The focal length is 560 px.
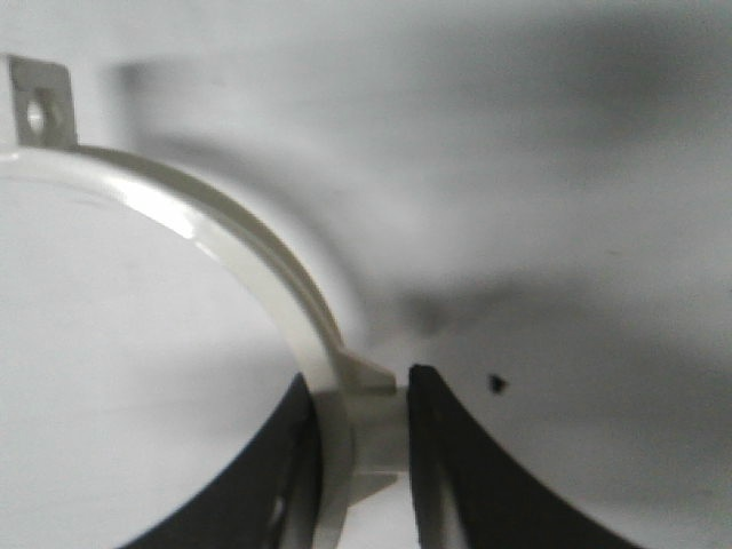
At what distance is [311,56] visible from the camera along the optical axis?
0.424ft

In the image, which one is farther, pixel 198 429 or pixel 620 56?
pixel 198 429

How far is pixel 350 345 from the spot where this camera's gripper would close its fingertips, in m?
0.031

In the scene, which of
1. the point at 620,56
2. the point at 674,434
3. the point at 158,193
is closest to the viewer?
the point at 158,193

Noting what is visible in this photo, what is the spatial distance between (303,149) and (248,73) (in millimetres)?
21

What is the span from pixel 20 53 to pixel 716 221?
6.61 inches

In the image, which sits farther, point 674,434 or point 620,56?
point 674,434

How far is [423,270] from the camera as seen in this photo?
140 millimetres

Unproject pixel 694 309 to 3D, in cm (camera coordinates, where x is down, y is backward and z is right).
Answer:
(1.2, -14.0, 8.2)

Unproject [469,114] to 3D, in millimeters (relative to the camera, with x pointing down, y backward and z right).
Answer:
(-34, -131, 25)

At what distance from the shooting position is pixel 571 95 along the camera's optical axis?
0.425ft

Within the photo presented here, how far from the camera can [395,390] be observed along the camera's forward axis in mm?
103

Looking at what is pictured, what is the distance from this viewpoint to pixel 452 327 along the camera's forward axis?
0.470 feet

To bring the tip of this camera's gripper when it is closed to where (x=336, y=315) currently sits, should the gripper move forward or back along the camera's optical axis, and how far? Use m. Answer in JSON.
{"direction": "forward", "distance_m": 0.027}

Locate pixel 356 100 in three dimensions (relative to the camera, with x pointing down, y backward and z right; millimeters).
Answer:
(-37, -131, -1)

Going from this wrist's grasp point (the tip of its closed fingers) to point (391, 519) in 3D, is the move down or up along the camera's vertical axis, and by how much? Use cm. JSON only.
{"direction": "down", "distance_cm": 3.9}

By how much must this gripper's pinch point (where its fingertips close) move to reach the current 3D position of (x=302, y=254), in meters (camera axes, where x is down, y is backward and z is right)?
(-0.034, -0.024, -0.018)

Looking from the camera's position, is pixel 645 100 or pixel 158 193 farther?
pixel 645 100

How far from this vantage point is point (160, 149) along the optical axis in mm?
135

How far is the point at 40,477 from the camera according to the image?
0.519 feet

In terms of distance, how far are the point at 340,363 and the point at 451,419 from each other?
23 mm

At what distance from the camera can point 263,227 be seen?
113 mm

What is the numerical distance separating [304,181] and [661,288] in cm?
9.1

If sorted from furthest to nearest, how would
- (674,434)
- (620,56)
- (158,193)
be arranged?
(674,434), (620,56), (158,193)

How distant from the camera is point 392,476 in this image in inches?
3.67

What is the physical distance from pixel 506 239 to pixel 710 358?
0.198 feet
